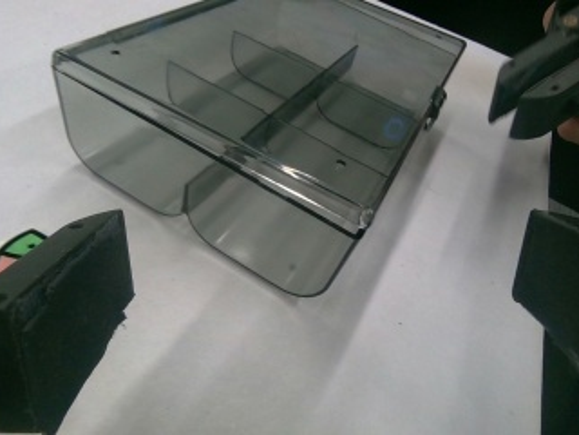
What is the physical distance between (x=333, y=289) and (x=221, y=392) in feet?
0.195

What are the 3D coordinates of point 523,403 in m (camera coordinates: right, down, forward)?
(0.086, 0.068, 0.146)

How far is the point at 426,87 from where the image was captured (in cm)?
25.3

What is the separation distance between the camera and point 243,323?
138 mm

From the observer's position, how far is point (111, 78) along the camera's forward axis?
13.2 centimetres

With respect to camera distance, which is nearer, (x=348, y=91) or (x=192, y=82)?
(x=192, y=82)

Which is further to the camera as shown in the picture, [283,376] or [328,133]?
[328,133]

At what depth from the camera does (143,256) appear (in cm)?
14.6

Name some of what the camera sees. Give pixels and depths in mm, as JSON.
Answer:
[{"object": "box", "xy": [259, 136], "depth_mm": 177}]

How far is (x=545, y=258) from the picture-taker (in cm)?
8.2

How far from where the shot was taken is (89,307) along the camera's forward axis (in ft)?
0.232

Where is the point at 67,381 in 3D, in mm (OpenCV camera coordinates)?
(-37, 27, 64)

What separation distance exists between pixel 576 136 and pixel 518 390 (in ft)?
0.560

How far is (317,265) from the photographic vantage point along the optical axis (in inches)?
5.12

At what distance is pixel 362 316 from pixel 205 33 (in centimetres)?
16.1

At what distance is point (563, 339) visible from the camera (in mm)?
77

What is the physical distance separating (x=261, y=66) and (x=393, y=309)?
0.597 ft

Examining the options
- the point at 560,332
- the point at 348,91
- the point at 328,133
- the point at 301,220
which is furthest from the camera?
the point at 348,91
